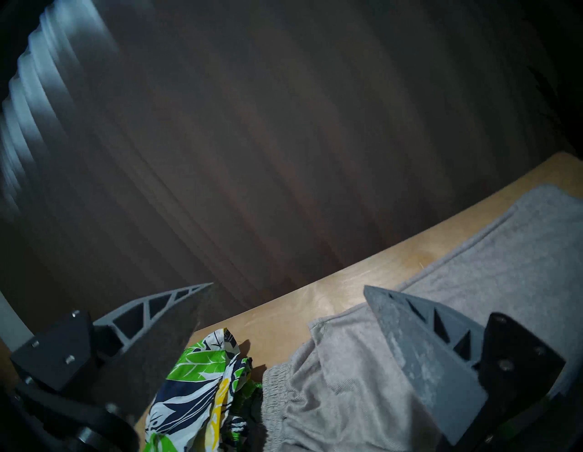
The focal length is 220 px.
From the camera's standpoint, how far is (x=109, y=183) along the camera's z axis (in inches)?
40.50

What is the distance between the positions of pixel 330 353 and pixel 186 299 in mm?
252

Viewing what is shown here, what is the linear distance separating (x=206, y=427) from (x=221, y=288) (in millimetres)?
1076

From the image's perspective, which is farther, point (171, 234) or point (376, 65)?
point (171, 234)

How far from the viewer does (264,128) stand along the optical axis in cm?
81.5

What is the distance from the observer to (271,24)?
0.639 metres

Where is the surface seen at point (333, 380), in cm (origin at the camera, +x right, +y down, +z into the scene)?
(5.2, 18.1, 24.0)

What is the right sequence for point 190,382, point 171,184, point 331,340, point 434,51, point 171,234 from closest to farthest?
1. point 331,340
2. point 190,382
3. point 434,51
4. point 171,184
5. point 171,234

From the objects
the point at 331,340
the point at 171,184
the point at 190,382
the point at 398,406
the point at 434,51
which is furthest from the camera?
the point at 171,184

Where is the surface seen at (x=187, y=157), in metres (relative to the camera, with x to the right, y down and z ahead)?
(-0.429, -0.290, 0.918)

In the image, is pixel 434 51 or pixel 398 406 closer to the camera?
pixel 398 406

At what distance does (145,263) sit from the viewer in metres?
1.237

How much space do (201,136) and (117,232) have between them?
0.799m

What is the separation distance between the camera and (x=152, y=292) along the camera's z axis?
4.425 feet

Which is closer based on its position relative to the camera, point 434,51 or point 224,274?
point 434,51

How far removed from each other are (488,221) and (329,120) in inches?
24.26

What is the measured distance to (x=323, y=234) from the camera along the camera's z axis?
98.8 cm

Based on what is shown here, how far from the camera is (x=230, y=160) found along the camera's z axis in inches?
35.32

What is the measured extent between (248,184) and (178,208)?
384 mm

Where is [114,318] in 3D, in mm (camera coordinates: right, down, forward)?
(-55, 30, 62)

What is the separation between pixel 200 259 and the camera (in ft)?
3.808

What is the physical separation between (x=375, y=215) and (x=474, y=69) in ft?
2.136

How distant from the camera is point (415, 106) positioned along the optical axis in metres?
0.691
